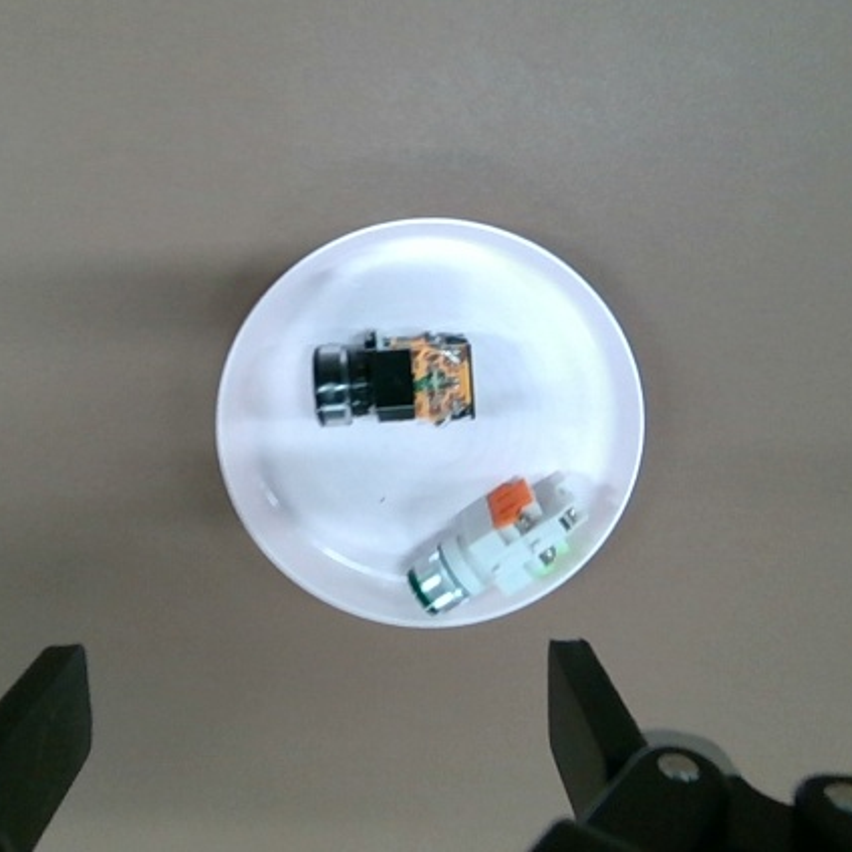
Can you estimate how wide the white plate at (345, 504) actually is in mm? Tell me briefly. It's about 185 mm across.
